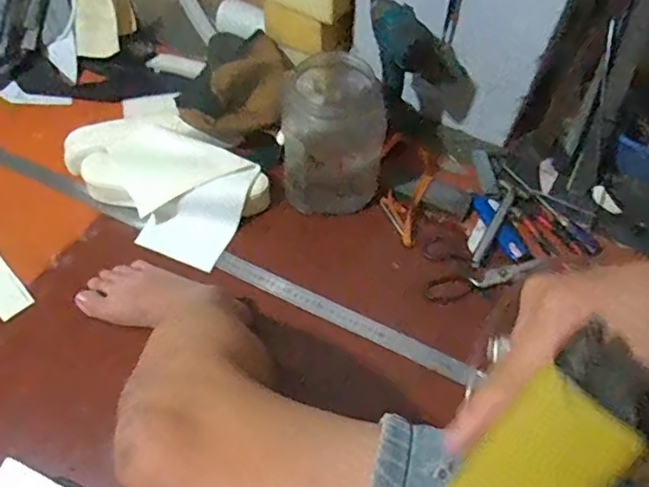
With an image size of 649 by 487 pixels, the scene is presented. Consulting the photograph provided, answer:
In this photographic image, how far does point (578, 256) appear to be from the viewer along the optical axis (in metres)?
0.908

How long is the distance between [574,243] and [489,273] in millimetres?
168

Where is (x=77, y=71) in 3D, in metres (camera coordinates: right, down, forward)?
(-0.483, -0.337, 1.110)

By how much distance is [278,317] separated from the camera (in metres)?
0.824

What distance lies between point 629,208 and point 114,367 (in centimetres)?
85.1

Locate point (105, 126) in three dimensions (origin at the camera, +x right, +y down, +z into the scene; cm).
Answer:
(-37.4, -19.9, 96.9)

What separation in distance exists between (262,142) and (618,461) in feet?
2.755

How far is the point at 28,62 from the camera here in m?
1.090

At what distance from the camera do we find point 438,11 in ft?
2.994

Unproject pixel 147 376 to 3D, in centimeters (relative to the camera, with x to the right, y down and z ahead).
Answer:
(-12.3, 9.3, 39.6)

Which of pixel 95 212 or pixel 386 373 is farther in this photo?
pixel 95 212

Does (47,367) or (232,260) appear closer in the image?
(47,367)

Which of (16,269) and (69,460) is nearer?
(69,460)

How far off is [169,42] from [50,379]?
763mm

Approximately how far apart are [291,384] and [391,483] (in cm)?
43.5

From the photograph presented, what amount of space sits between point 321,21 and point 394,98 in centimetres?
18.3

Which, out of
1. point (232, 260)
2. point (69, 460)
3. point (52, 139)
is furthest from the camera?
point (52, 139)

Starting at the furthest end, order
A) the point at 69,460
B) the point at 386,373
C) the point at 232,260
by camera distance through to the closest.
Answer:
1. the point at 232,260
2. the point at 386,373
3. the point at 69,460

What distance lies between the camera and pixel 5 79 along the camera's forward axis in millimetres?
1067

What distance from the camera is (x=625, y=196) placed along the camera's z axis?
974mm

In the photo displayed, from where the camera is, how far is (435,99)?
1.013m

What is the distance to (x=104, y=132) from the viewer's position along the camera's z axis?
0.966 m

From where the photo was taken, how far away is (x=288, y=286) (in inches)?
33.65
